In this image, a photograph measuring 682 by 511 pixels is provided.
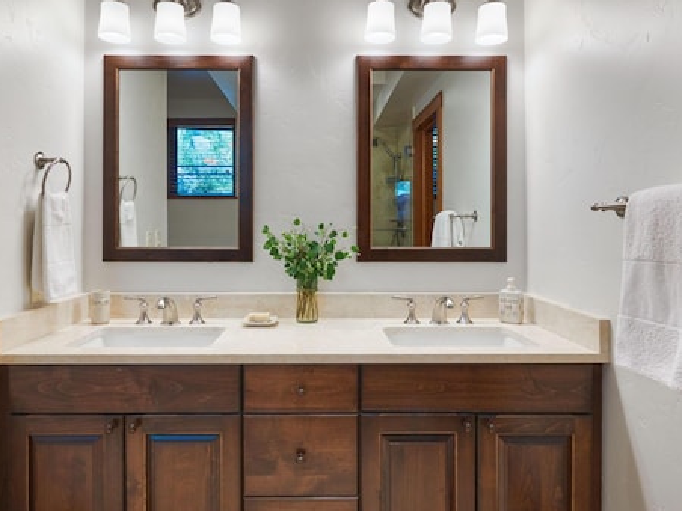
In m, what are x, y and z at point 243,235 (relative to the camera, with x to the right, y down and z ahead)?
(-0.40, -0.08, 2.09)

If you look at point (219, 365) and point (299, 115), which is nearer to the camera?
point (219, 365)

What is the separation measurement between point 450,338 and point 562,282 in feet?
1.47

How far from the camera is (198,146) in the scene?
2043 mm

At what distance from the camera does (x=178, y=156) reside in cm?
204

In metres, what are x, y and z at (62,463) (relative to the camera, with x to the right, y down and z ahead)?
(-0.85, 0.64, 1.54)

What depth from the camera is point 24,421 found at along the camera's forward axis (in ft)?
5.00

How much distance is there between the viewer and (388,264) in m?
2.15

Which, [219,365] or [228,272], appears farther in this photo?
[228,272]

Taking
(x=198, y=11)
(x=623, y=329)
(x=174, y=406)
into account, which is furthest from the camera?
(x=198, y=11)

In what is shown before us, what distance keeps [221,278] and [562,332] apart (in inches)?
51.0

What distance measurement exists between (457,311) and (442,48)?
3.55 ft

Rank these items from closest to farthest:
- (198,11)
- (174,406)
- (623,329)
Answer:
(623,329), (174,406), (198,11)

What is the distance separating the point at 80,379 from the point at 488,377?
4.08 feet

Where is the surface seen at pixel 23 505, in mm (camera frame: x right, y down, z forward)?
(-970, 762, 1534)

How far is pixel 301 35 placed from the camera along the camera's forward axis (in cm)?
205

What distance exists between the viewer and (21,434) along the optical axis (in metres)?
1.52

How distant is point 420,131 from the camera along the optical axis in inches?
82.2

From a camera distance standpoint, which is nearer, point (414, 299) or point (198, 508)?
point (198, 508)

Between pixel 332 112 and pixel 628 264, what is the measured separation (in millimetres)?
1234

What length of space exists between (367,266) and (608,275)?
2.89 ft

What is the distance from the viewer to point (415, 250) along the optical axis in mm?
2138

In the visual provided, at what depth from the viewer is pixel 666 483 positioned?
54.4 inches
